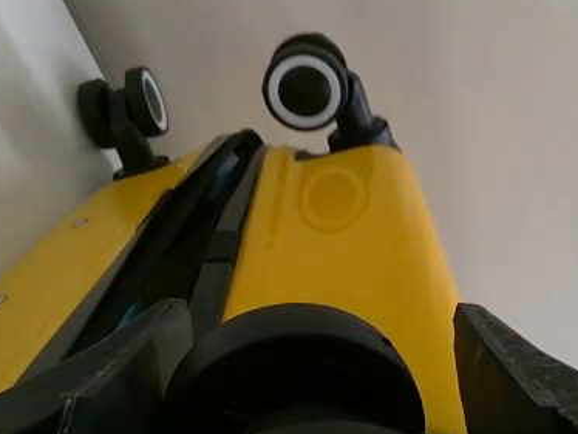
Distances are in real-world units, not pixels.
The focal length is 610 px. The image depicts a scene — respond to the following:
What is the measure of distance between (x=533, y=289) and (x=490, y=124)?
25.2 cm

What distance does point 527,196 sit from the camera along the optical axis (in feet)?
2.06

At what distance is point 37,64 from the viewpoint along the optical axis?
0.43 meters

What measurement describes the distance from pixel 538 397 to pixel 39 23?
0.45 metres

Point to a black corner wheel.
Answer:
(302, 411)

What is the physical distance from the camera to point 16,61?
0.41 meters

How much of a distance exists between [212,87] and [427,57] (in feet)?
0.64

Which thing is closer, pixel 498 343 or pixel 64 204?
pixel 498 343

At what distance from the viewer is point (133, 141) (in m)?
0.44

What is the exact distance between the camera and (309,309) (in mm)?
123

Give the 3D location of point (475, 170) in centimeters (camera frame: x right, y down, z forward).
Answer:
(19.2, -4.8, 61.0)

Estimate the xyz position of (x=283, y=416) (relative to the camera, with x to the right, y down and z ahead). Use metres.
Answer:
(-0.001, 0.038, 0.113)

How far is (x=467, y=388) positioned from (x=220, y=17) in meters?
0.46

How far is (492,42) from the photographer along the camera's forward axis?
0.52m

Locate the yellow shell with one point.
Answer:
(340, 226)

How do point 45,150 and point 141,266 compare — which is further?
point 45,150

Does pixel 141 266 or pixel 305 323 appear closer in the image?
pixel 305 323

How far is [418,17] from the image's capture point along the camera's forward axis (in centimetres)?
51.2

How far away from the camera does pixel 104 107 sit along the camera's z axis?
468 mm
